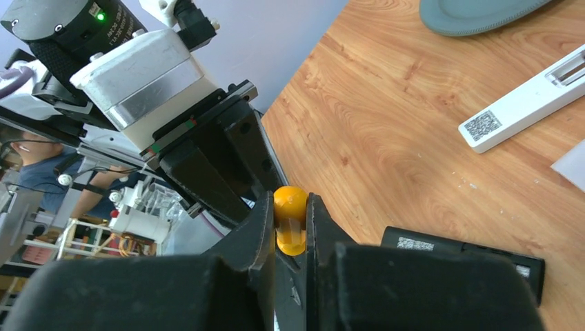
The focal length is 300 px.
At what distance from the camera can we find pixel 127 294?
0.03m

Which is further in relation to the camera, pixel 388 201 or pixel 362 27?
pixel 362 27

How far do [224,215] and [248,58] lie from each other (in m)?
0.63

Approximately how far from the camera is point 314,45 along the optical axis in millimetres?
753

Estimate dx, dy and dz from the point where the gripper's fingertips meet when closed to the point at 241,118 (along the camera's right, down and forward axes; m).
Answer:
(-0.022, -0.044, 0.021)

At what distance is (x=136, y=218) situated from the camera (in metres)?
0.91

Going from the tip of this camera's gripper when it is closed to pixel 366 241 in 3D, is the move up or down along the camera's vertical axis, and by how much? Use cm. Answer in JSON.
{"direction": "down", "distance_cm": 8.5}

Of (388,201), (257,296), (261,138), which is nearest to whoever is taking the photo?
(257,296)

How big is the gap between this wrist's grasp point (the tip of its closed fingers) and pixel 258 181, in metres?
0.05

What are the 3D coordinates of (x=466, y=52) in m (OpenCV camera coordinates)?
(0.233, -0.147, 0.385)

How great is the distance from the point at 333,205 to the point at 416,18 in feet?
1.10

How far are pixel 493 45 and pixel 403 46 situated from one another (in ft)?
0.47

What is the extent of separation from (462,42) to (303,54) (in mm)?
431

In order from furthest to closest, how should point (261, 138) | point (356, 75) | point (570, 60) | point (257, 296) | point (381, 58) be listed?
point (356, 75), point (381, 58), point (570, 60), point (261, 138), point (257, 296)

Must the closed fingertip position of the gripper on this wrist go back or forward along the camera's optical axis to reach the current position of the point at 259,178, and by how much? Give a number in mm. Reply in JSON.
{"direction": "forward", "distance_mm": 43}

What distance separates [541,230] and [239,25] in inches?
26.26

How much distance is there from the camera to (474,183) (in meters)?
0.32

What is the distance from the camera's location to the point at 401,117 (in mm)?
427

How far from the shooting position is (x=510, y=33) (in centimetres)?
34.9

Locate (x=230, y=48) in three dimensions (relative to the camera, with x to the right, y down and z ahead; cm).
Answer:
(-14.4, -27.8, 71.3)

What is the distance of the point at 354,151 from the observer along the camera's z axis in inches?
18.68

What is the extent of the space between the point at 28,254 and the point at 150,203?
12.039 feet

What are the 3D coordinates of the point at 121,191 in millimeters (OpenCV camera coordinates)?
(-545, 90, 955)

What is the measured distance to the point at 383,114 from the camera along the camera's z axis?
0.46 m

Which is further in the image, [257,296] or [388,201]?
[388,201]

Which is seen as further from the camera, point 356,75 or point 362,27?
point 362,27

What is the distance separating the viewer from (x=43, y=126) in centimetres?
40.0
